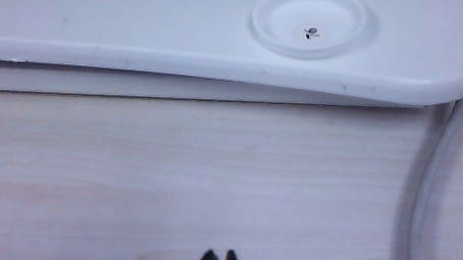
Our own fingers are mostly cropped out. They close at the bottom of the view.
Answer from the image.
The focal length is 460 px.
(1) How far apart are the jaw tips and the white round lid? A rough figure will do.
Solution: 21 centimeters
